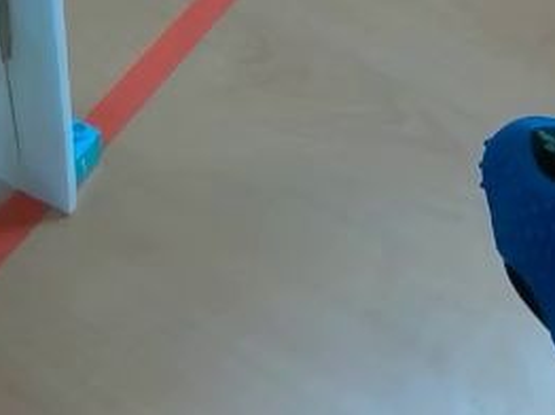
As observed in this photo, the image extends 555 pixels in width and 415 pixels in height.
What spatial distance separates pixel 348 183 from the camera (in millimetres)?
414

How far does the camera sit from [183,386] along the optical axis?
13.64 inches

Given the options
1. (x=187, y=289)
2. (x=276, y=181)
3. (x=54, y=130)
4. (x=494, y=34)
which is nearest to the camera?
(x=54, y=130)

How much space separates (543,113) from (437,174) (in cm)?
7.9

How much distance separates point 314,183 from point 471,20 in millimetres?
161

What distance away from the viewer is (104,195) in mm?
392

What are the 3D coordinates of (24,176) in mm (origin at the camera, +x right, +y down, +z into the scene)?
(-117, -14, 377)

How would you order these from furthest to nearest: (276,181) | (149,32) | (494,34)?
1. (494,34)
2. (149,32)
3. (276,181)

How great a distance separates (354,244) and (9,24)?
186 mm

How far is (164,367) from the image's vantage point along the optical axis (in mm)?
350

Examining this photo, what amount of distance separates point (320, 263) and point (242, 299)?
4.1 cm

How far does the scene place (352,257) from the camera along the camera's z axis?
1.283ft

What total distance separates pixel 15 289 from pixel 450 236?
0.663 feet

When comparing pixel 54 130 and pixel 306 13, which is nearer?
pixel 54 130

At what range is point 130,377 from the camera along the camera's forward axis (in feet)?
1.132

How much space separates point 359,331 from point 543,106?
17.9cm

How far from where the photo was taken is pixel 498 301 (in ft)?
1.273

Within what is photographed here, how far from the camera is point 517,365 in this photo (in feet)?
1.219

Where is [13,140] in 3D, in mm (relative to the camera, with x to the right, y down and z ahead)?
(-117, -29, 359)

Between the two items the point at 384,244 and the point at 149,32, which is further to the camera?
the point at 149,32

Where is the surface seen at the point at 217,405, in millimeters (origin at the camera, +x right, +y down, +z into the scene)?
(-25, 80, 344)

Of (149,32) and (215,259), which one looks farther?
(149,32)

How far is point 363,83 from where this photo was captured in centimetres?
45.3
